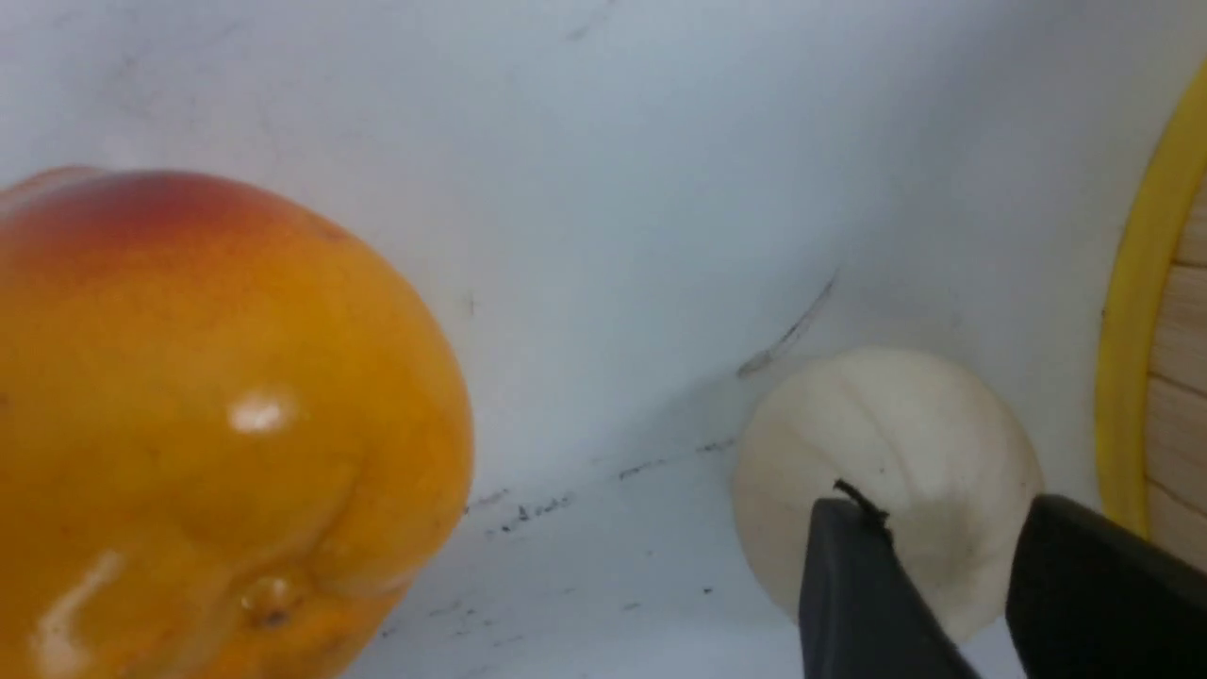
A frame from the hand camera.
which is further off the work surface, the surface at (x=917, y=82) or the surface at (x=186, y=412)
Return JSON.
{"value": "surface at (x=186, y=412)"}
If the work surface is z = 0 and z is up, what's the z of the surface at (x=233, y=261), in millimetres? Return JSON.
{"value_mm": 52}
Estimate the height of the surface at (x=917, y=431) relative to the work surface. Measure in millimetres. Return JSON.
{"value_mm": 37}
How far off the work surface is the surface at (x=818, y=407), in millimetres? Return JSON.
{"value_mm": 28}
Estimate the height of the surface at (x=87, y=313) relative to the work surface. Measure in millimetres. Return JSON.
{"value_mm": 63}
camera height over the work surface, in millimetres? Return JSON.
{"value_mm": 156}
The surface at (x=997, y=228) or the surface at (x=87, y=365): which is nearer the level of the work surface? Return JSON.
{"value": "surface at (x=997, y=228)"}
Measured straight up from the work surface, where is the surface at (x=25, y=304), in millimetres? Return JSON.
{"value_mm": 63}
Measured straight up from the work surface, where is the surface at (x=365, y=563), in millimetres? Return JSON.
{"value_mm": 48}
